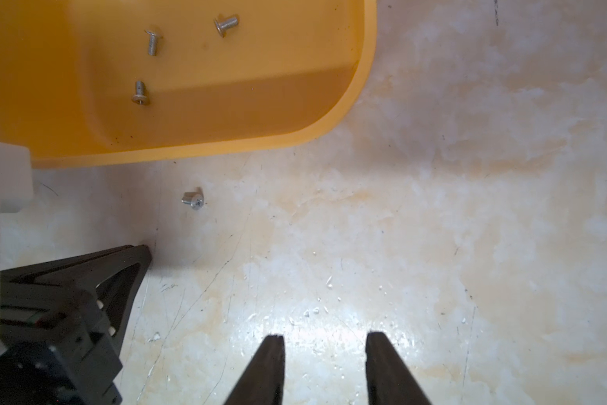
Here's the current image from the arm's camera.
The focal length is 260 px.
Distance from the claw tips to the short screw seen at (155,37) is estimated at 237 mm.
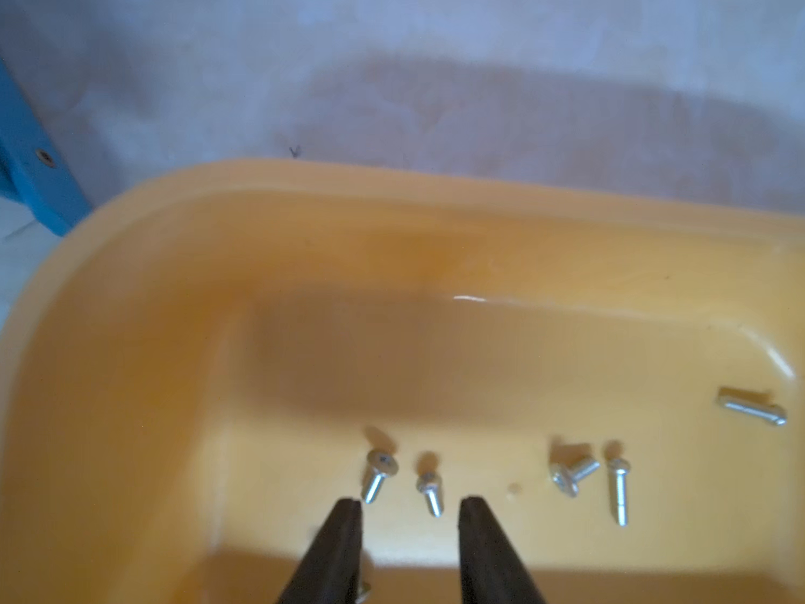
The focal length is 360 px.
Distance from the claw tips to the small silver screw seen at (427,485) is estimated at 34 mm.
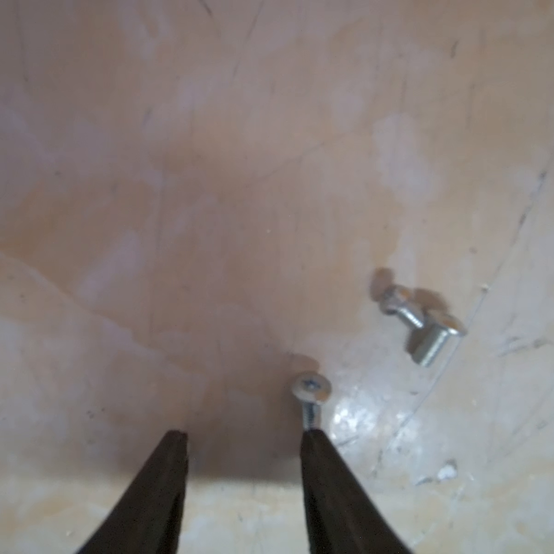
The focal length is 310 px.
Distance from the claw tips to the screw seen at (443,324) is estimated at 69 mm.
